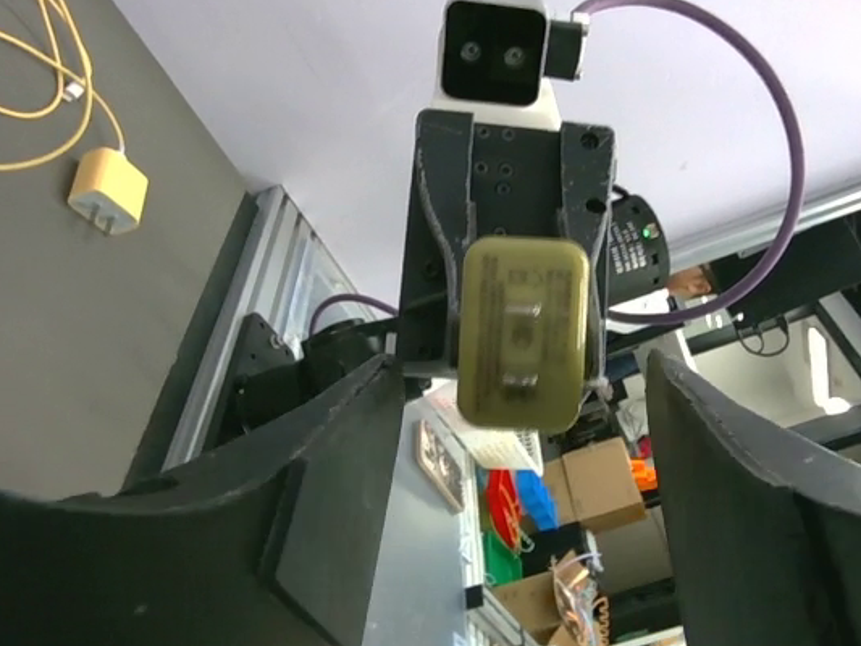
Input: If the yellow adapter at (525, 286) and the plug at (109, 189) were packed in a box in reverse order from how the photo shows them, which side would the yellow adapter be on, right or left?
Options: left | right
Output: left
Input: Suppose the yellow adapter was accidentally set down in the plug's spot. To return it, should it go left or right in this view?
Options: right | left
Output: right
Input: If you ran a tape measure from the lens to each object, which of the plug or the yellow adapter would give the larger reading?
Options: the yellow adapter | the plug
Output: the plug
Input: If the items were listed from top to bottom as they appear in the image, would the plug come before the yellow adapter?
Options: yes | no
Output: yes
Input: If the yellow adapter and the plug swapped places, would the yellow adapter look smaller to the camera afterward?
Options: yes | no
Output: yes
